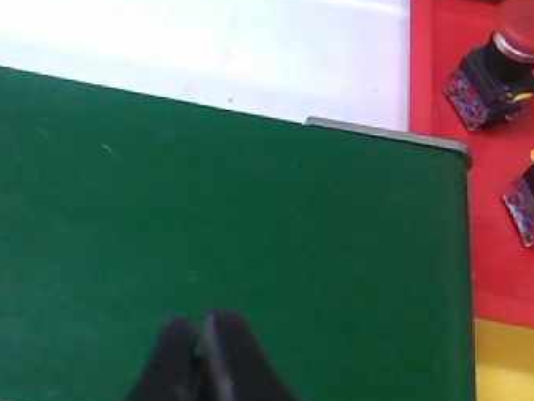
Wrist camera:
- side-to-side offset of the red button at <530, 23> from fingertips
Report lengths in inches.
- 6.4 in to the right
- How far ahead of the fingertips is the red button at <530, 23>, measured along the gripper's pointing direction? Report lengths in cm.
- 29.7 cm
